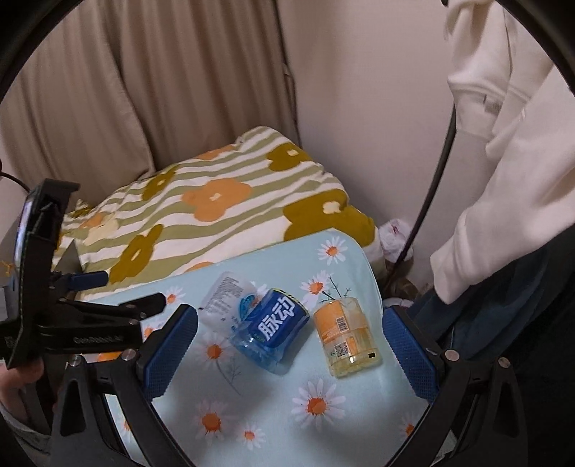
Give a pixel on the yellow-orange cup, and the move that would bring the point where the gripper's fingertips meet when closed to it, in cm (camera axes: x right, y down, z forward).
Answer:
[344,334], offset (5.8, 5.8, 8.5)

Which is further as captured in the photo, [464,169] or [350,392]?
[464,169]

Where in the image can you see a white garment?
(503,143)

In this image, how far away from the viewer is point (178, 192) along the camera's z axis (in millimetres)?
862

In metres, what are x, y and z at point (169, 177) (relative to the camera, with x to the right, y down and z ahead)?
(-0.637, -0.358, 1.022)

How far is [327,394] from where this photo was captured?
0.217 meters

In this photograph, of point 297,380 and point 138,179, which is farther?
point 138,179

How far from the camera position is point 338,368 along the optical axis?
20.5cm

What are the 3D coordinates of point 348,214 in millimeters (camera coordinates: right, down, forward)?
(148, -72, 524)

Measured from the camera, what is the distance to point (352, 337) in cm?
21.0

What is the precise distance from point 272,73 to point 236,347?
145.4 centimetres

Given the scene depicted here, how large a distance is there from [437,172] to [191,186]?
0.930 metres

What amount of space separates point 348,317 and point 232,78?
4.849 feet

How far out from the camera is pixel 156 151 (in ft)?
3.756

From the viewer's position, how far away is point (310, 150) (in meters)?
1.265

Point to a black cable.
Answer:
(432, 187)

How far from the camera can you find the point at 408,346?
0.081 metres

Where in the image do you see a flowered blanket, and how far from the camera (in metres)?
(215, 201), 0.834 metres

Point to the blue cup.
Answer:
[272,327]

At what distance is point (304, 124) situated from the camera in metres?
1.207

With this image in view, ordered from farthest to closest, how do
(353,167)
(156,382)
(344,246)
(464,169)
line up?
(353,167) → (464,169) → (344,246) → (156,382)

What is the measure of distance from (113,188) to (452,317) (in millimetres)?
1760

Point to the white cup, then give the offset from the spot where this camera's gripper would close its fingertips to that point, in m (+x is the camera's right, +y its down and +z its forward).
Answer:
[224, 298], offset (-0.081, 0.031, 0.134)
